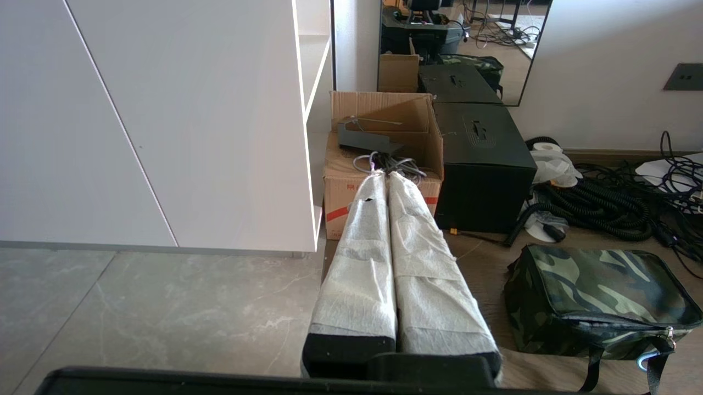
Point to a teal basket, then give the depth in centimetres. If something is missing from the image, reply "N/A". N/A
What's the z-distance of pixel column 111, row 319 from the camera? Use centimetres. 87.2
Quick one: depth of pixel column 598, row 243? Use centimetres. 107.8
